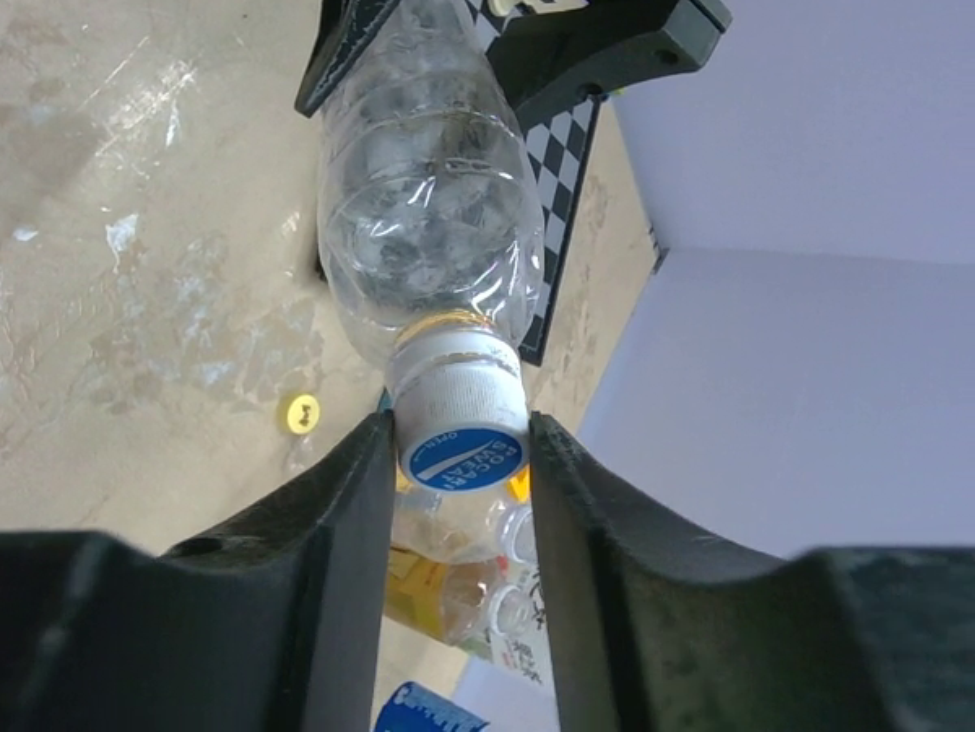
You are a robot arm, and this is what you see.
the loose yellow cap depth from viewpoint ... 46.2 cm
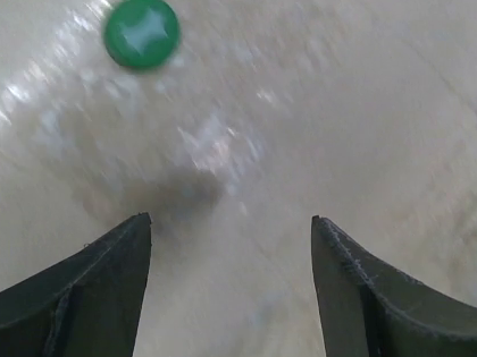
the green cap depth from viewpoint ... 16.8 cm
